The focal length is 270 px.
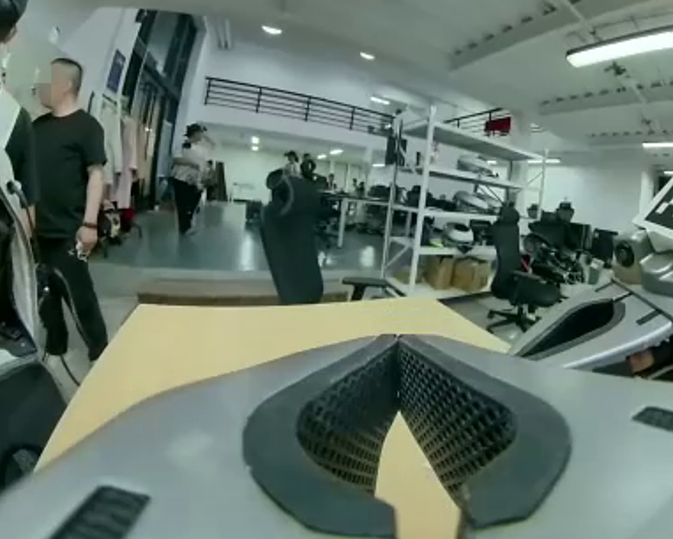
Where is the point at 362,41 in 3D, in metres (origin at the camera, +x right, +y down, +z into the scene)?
(0.161, -2.112, 1.935)

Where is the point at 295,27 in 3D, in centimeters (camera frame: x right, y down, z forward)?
(-48.8, -216.5, 186.3)

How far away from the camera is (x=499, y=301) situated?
8.954 feet

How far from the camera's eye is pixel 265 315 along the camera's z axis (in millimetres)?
835

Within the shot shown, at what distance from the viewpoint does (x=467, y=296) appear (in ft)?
9.464

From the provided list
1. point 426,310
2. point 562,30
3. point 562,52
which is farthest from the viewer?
point 562,52

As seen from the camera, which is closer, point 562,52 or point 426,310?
point 426,310

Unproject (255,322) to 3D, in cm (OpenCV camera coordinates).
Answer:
(-23.1, 15.3, 78.5)

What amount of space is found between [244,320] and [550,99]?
14.418ft

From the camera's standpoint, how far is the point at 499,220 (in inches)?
79.82

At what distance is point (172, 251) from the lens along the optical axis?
2822mm

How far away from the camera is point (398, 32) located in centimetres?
194.0

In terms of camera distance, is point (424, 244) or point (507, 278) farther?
point (424, 244)

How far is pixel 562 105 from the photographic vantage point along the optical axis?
7.879 ft

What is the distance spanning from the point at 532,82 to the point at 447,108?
2.896 metres

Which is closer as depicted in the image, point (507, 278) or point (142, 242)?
point (507, 278)

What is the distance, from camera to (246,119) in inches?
201.70

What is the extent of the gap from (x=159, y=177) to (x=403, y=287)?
529.1 centimetres

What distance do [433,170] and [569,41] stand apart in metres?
1.862

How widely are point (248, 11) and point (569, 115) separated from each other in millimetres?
4265

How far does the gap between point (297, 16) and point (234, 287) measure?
2422 millimetres

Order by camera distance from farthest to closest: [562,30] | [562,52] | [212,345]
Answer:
[562,52] → [562,30] → [212,345]

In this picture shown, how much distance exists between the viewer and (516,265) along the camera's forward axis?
2053 mm
